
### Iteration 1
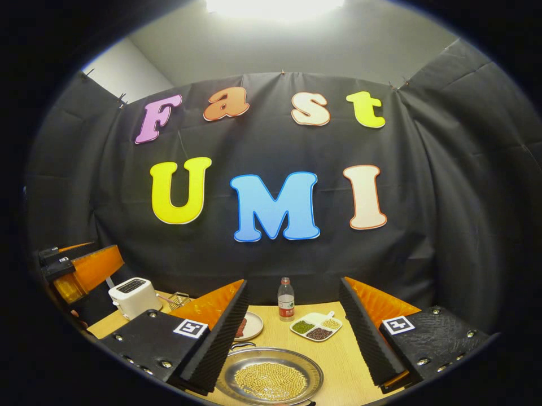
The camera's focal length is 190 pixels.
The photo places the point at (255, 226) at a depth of 69.6cm.
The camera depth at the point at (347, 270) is 65.6cm.
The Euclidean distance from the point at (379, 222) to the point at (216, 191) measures 69.0cm.

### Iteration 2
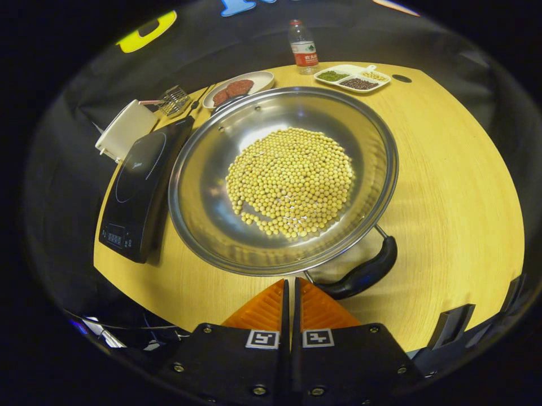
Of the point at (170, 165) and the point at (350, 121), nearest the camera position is the point at (350, 121).
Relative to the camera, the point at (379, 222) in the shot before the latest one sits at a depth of 65.1cm.
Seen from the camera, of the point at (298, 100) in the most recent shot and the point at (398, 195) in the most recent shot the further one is the point at (298, 100) in the most recent shot.

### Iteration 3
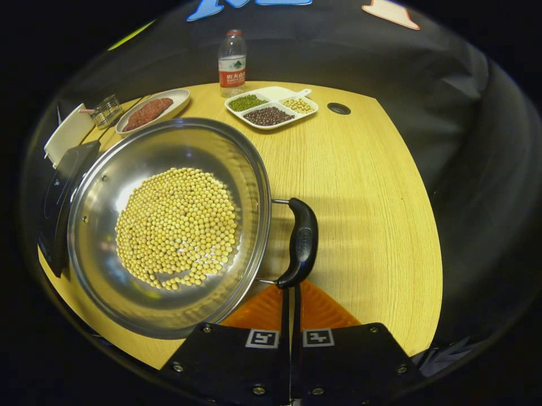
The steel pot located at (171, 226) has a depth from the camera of 18.8cm.
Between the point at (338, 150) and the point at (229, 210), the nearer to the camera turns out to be the point at (229, 210).
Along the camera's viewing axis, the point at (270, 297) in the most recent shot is 10.9cm out.

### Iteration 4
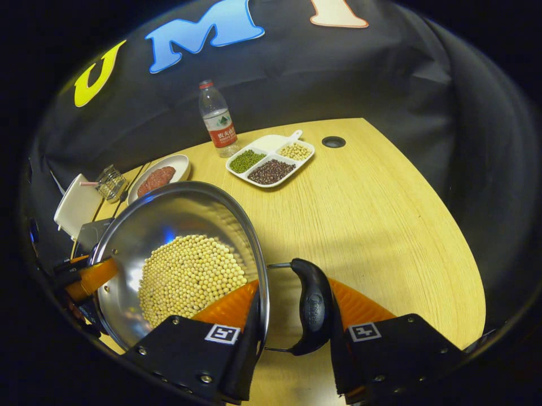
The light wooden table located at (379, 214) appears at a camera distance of 22.4cm.
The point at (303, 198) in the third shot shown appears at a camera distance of 21.6cm.
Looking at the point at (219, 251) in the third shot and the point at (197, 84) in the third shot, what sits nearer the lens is the point at (219, 251) in the third shot.
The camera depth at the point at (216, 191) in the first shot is 70.6cm.
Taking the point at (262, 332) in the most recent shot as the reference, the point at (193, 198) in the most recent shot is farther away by 12.4cm.
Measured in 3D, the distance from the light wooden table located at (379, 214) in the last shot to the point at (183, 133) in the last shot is 58.4cm.
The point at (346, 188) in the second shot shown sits 19.2cm from the camera.
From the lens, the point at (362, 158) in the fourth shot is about 31.6cm away.
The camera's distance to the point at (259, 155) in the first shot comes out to 70.9cm.
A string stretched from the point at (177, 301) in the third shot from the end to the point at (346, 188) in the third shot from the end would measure 31.8cm.
